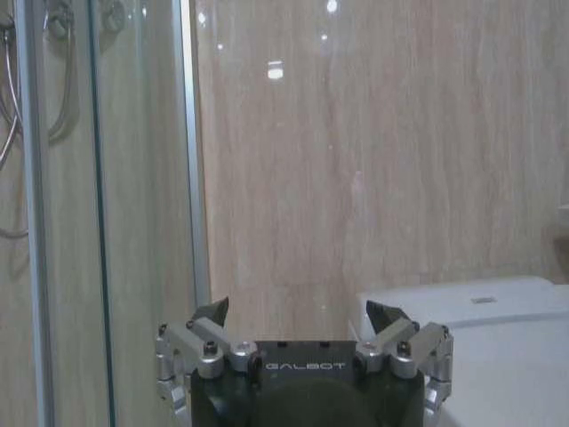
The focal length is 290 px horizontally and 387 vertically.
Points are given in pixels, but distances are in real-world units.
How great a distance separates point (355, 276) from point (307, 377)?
0.682 meters

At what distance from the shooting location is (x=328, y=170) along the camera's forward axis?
0.791 meters

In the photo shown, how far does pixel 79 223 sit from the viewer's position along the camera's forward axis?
74.5 cm

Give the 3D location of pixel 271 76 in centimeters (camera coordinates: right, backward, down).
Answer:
(-5.2, -81.0, -30.6)

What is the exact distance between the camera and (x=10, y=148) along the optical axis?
0.761 metres

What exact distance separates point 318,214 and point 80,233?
63.0 cm

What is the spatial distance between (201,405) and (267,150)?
2.347 ft

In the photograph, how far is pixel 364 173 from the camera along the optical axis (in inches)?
30.99

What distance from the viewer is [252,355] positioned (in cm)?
12.3

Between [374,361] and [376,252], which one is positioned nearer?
[374,361]

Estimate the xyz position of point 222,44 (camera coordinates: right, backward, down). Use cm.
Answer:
(-19.3, -81.5, -38.1)

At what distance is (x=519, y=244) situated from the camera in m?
0.768

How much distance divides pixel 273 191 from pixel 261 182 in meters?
0.037

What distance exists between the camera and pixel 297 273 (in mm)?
778

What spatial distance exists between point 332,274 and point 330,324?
3.91 inches

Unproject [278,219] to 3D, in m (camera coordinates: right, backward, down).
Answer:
(-0.031, -0.787, -0.003)

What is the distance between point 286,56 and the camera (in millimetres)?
813

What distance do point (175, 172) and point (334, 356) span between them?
2.334 ft

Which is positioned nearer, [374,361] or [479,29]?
[374,361]

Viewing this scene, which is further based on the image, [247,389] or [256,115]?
[256,115]

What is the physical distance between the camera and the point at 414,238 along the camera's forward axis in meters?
0.774
